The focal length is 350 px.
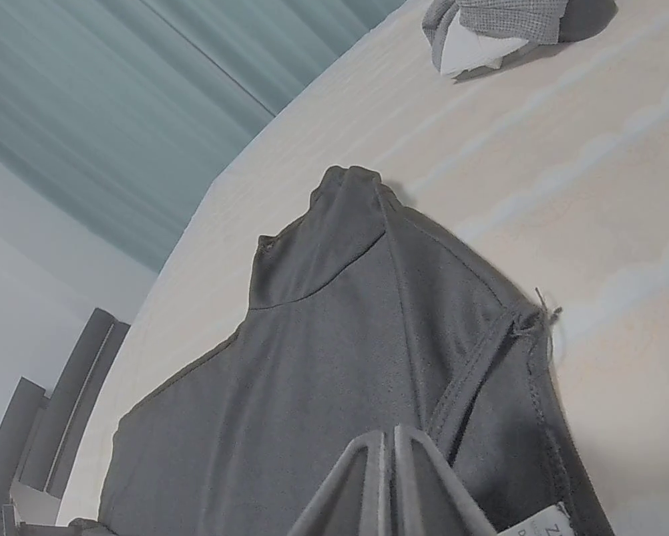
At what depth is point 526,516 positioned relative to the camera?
8.9 centimetres

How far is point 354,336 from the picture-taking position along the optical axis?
205 mm

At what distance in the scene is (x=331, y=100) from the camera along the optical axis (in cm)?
69.3

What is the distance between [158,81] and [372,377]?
1.906m

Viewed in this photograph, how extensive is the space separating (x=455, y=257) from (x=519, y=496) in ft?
0.373

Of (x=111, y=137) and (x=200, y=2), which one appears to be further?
(x=111, y=137)

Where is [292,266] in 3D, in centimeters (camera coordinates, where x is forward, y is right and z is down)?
(31.8, -3.8, -0.1)

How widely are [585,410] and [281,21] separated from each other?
65.23 inches

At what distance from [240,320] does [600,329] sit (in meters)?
0.323

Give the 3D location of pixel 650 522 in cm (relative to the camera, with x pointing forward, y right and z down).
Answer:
(6.2, 8.9, 7.6)

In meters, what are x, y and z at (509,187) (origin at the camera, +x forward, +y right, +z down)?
(0.178, 0.099, -0.046)

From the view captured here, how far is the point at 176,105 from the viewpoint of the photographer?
5.299 feet

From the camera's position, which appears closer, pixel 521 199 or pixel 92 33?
pixel 521 199

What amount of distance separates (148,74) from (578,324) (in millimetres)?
1998

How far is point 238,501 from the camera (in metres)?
0.196

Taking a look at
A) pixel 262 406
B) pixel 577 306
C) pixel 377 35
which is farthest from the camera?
pixel 377 35

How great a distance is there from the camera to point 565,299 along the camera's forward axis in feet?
0.404

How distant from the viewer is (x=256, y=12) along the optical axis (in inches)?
50.08

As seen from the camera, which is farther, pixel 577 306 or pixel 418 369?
pixel 418 369

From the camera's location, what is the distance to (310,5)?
4.040ft

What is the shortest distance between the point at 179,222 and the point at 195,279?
177.7 cm

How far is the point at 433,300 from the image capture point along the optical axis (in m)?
0.165

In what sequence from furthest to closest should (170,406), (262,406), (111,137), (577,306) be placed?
1. (111,137)
2. (170,406)
3. (262,406)
4. (577,306)
